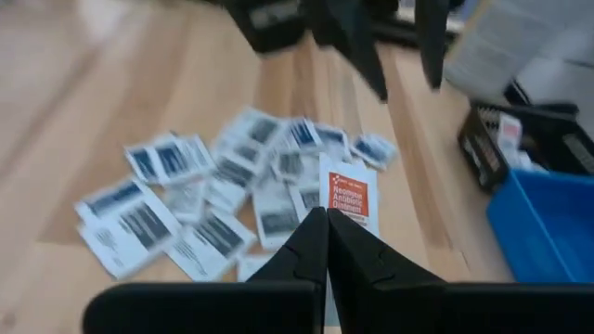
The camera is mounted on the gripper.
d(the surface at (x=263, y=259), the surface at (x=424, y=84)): 373 mm
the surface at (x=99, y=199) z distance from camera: 237 mm
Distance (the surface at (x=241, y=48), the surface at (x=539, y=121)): 401 mm
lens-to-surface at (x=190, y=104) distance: 326 mm
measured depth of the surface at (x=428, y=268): 265 mm
